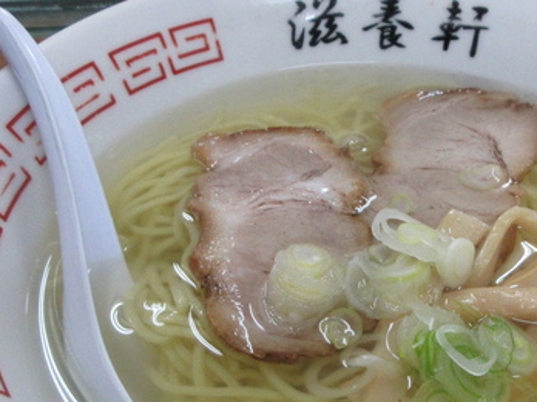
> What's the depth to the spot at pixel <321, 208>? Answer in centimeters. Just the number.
23.1
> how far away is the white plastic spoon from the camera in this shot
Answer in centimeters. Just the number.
21.8
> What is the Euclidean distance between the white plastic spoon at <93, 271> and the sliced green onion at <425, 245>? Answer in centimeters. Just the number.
7.6
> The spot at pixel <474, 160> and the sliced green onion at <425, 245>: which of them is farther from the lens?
spot at pixel <474, 160>
